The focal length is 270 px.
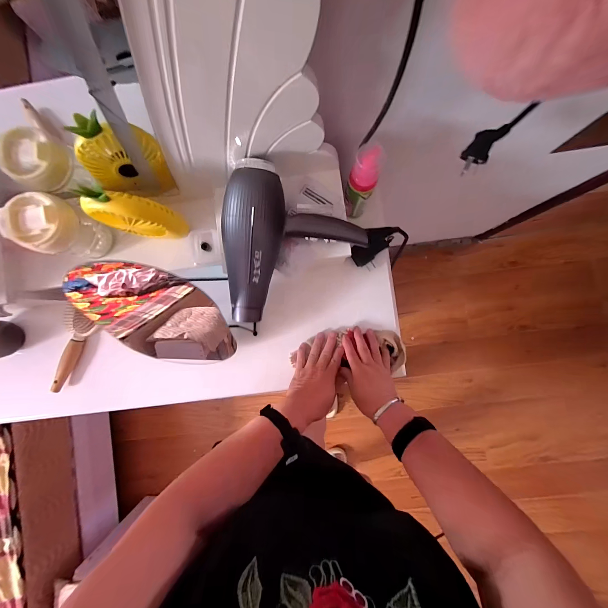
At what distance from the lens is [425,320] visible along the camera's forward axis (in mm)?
1130

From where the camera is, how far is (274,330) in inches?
21.25

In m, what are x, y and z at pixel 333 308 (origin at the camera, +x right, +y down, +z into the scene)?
(0.059, 0.009, 0.540)

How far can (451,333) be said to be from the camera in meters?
1.099

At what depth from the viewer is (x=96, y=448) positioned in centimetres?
104.8

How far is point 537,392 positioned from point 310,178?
1.130 meters

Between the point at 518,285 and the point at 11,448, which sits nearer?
the point at 11,448

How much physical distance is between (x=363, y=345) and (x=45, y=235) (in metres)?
0.490

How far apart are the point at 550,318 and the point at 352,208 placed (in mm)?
944

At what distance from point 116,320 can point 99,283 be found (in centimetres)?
56.7

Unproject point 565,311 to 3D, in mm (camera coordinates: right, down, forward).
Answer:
(904, 28, 924)

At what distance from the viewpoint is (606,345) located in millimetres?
842

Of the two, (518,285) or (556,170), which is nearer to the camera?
(556,170)

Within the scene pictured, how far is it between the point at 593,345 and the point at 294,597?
1156 millimetres

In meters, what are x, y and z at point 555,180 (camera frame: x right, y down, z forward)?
(0.636, -0.312, 0.675)

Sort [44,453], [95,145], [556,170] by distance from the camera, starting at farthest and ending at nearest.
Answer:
[44,453], [556,170], [95,145]

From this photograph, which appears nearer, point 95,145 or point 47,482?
point 95,145

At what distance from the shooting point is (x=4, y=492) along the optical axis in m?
0.773

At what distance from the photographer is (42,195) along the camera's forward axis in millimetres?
339

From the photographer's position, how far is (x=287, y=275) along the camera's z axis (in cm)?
42.0

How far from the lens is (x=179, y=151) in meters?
0.319

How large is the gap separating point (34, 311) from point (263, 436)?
0.531m

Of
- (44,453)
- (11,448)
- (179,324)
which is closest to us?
(11,448)
